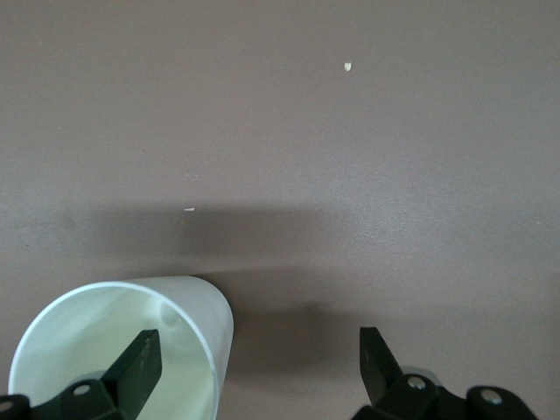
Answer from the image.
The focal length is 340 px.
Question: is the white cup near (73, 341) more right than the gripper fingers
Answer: No.

